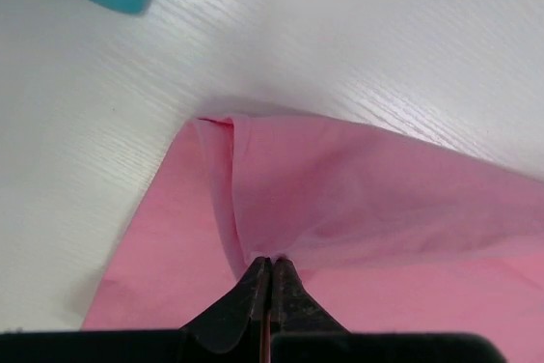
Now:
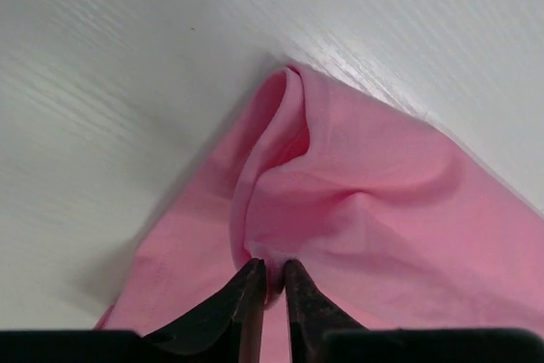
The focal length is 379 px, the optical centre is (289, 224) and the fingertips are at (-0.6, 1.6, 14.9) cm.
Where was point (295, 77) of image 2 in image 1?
[207, 124]
